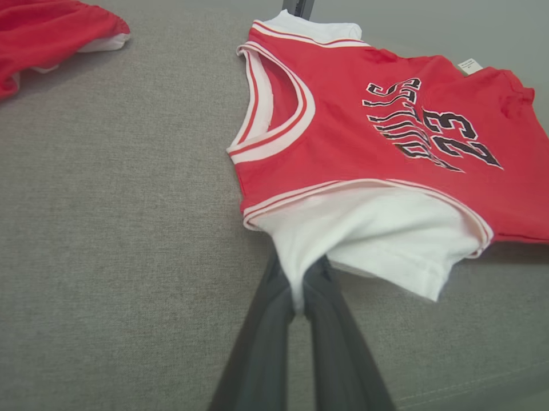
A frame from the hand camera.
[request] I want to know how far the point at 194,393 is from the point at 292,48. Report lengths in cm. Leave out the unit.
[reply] 34.8
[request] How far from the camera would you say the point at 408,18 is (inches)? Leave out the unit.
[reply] 26.8
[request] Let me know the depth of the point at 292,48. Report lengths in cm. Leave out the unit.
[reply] 33.5
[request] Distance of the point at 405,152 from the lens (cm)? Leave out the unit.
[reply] 25.8
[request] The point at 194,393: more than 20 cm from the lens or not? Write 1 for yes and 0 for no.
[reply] 0
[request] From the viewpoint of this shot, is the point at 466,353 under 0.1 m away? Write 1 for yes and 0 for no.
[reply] 0
